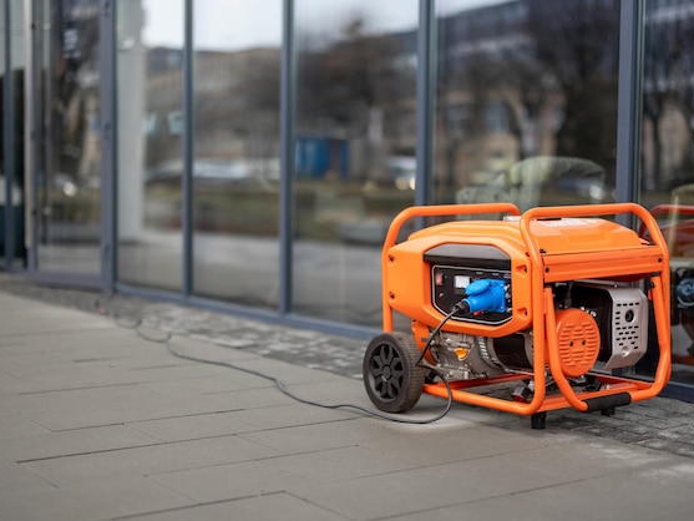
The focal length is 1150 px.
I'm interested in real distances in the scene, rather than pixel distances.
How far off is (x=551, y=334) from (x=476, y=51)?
25.9 feet

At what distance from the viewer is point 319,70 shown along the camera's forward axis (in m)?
10.6

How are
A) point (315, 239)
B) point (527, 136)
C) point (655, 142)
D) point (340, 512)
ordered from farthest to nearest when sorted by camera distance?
point (527, 136) > point (315, 239) > point (655, 142) > point (340, 512)

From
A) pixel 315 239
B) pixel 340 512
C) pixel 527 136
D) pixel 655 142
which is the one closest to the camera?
pixel 340 512

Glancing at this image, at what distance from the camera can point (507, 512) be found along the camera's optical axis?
4.08 m

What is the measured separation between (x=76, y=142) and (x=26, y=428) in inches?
274

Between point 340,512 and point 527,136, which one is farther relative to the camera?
point 527,136

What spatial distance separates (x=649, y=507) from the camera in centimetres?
417

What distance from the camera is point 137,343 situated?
807cm

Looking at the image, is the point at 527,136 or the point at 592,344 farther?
the point at 527,136

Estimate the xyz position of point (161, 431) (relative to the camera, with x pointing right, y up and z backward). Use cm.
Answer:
(-86, -80, -534)

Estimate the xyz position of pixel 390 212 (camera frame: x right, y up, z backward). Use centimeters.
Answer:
(37, 41, -978)

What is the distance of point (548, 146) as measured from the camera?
1252 centimetres

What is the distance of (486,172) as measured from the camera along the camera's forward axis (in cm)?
1033

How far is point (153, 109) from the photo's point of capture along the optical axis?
11.0 meters

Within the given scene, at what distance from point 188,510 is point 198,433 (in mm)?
1270

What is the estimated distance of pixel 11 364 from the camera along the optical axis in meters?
7.16

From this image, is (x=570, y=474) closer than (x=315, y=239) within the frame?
Yes

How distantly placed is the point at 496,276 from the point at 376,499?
59.3 inches

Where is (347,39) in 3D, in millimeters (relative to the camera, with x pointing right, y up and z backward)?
(0, 2132, -11055)

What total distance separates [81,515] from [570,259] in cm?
244

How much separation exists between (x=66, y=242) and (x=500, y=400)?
7602 millimetres

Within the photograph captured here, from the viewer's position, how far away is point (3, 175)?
44.9 ft
